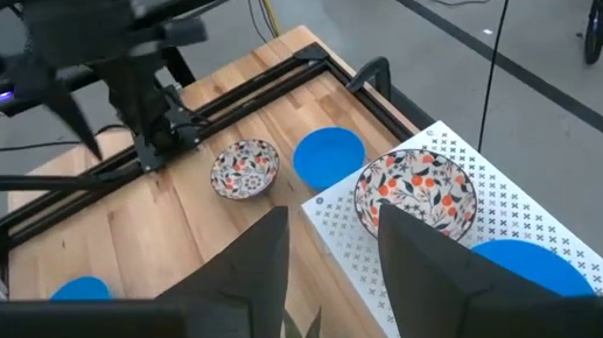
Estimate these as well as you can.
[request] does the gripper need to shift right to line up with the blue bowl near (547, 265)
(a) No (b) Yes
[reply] b
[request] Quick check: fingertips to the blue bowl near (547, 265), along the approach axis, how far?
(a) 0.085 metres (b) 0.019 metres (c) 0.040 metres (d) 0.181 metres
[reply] d
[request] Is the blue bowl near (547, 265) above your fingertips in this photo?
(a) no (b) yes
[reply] a
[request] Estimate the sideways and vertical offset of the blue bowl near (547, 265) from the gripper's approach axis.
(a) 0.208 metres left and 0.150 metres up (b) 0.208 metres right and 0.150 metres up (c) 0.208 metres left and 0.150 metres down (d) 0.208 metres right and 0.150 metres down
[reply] d
